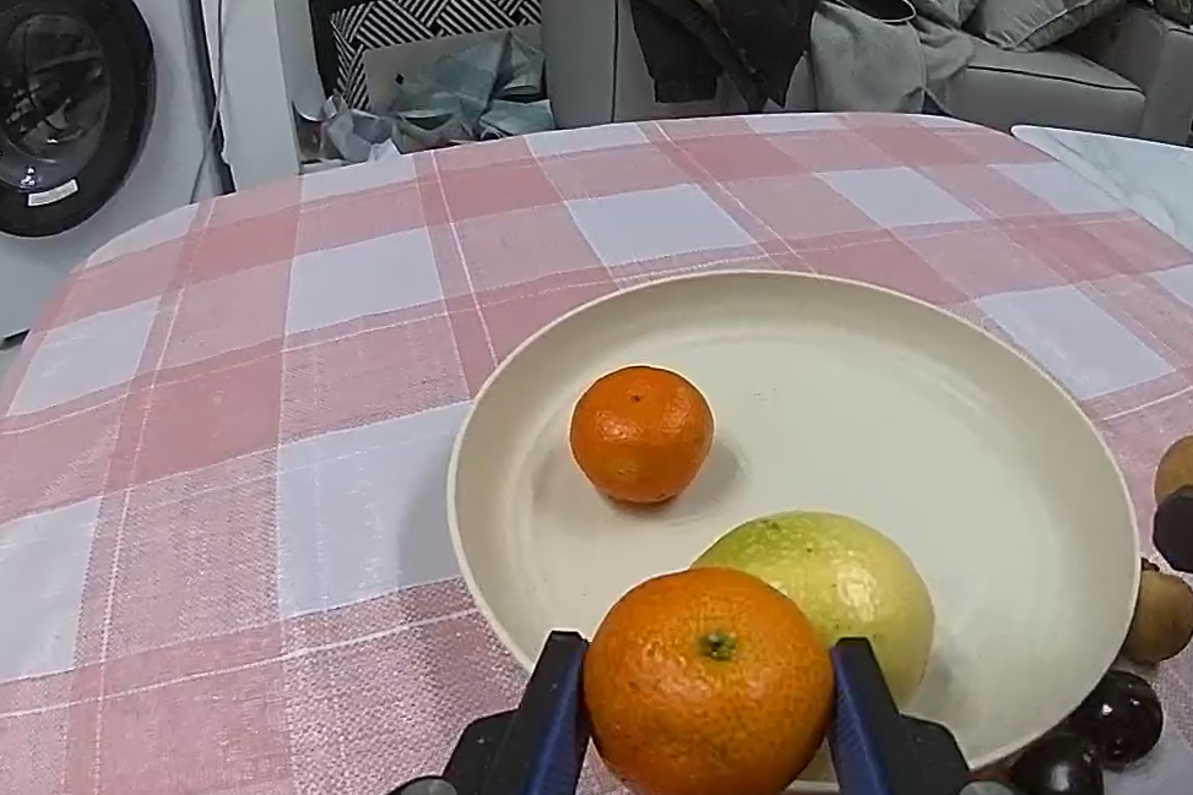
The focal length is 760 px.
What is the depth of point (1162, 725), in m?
0.197
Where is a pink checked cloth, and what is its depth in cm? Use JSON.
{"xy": [193, 600], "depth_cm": 20.6}
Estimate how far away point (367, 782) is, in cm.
17.3
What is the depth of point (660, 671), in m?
0.108
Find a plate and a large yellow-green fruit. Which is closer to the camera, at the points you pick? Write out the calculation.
Plate: pixel (861, 402), depth ≈ 29.3 cm
Large yellow-green fruit: pixel (847, 572), depth ≈ 16.3 cm
Compare the depths: 16.3 < 29.3
Answer: large yellow-green fruit
